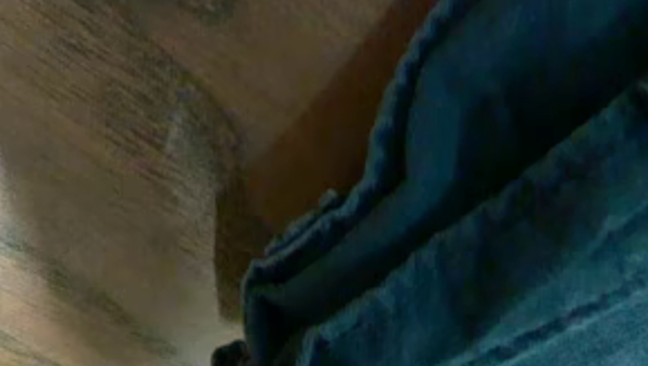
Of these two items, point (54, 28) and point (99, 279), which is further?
point (99, 279)

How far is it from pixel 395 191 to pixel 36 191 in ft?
0.14

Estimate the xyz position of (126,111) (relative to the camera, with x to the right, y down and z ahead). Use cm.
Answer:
(-2.3, -0.8, 8.1)

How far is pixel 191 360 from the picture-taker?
0.11 metres

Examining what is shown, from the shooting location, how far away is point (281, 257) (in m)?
0.10

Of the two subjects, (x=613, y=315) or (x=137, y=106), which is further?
(x=613, y=315)

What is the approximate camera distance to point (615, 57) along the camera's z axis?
0.09 m

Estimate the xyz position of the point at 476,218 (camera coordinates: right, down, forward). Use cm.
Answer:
(1.9, 0.5, 9.7)

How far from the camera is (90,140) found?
0.08m

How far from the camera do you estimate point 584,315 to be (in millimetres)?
108

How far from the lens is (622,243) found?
0.341ft

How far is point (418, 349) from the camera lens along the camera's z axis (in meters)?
0.11

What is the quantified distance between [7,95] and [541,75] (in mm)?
62

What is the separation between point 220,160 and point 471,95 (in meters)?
0.03

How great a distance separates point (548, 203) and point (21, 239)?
0.07 meters

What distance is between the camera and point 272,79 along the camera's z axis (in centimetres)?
8.3

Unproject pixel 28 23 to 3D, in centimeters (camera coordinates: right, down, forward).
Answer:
(-3.1, -1.7, 7.3)

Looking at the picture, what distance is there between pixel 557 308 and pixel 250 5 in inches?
2.46

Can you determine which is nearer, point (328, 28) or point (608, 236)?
point (328, 28)

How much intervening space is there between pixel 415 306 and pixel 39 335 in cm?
5.2

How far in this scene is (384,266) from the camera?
0.321 ft
